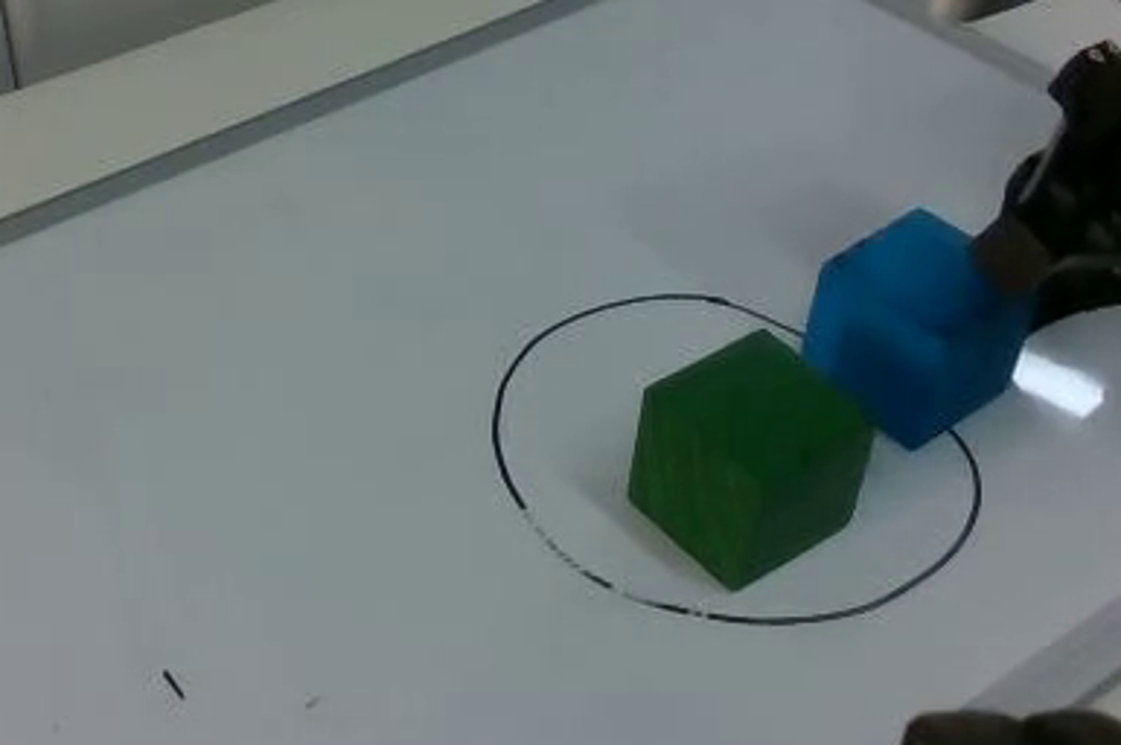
Prompt: How wide must the gripper open to fit around the green cube seen at (749, 467)?
Response: 71 mm

Prompt: Along the viewing direction, how far away is the blue cube seen at (909, 333)?
Response: 540 mm

